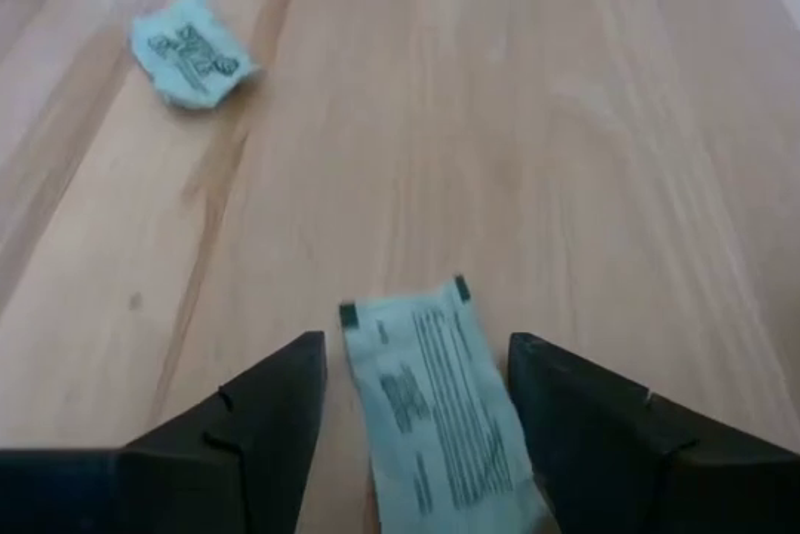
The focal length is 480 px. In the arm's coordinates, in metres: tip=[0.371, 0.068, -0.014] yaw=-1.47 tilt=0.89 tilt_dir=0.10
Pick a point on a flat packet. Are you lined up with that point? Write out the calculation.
Flat packet: pixel (439, 401)
Spot straight below the gripper: (414, 351)
Offset right in the picture ≈ 0.005 m
Offset up in the picture ≈ -0.011 m
Picture right, in the arm's axes = (cos(yaw), sin(yaw)) = (cos(-1.47), sin(-1.47)) = (0.101, -0.995)
Picture up, in the arm's axes = (-sin(yaw), cos(yaw)) = (0.995, 0.101)
Move = offset right × picture right + offset up × picture up = 0.005 × (0.101, -0.995) + (-0.011) × (0.995, 0.101) = (-0.010, -0.006) m
Goal = tip + move = (0.371, 0.068) + (-0.010, -0.006) = (0.361, 0.062) m
Length of the move = √((-0.010)² + (-0.006)²) = 0.012 m
Lined up (within 0.02 m)? 0.012 < 0.02, so yes
